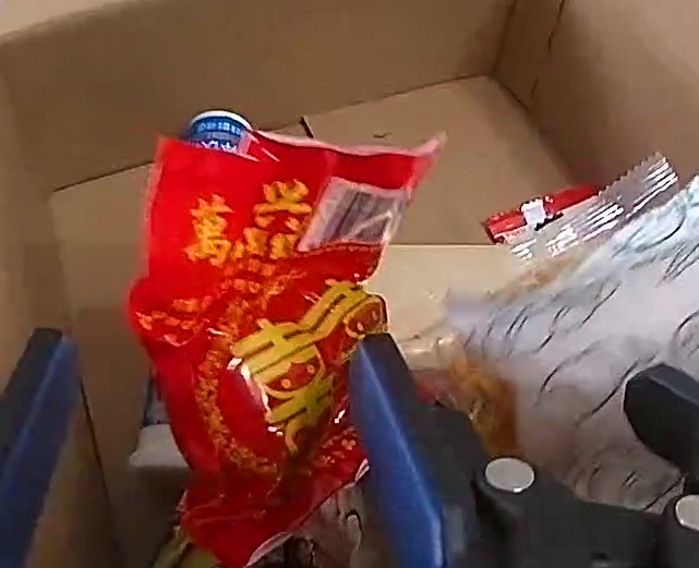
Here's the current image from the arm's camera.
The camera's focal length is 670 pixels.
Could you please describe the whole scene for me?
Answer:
A gripper with blue-edged fingers reaches towards a shiny red packet printed with yellow characters, inside an open cardboard box. Behind the packet is the top of a blue and white item, and to the right are a pale package with dark curved markings, some clear plastic and a small piece of red and white packaging.
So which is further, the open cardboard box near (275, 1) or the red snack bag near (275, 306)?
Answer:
The open cardboard box
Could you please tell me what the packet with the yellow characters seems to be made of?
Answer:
Shiny plastic film
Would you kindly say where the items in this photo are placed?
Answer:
Inside an open cardboard box
